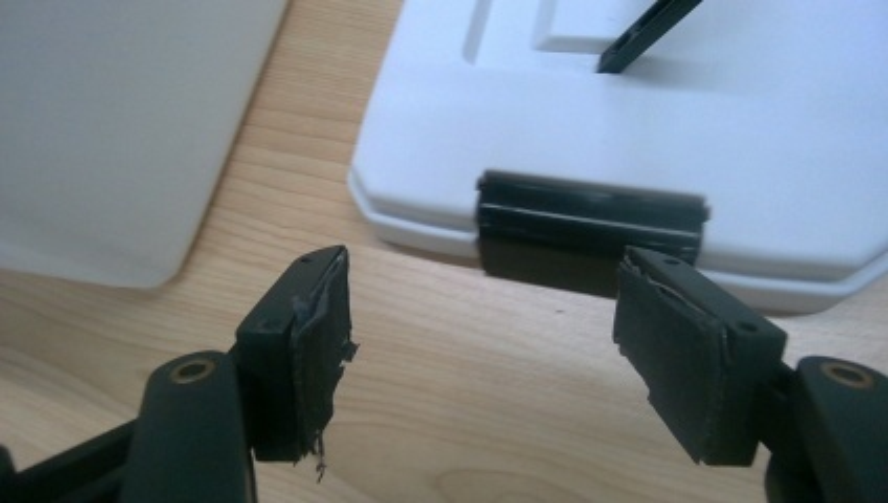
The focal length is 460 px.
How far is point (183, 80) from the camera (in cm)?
18.2
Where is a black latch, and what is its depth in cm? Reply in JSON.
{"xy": [591, 216], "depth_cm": 14.2}
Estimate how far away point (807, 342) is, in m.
0.14
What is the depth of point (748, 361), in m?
0.07
